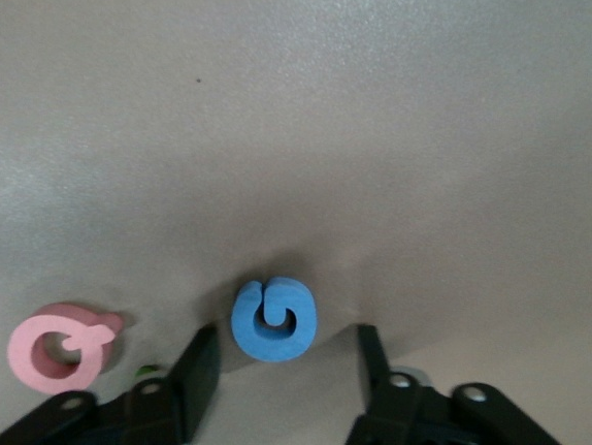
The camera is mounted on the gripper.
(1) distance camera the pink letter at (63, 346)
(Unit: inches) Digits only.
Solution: 5.8
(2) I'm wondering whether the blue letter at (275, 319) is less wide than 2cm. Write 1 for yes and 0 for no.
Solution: 0
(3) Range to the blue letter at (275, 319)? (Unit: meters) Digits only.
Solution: 0.144
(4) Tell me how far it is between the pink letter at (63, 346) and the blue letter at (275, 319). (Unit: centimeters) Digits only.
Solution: 8.1
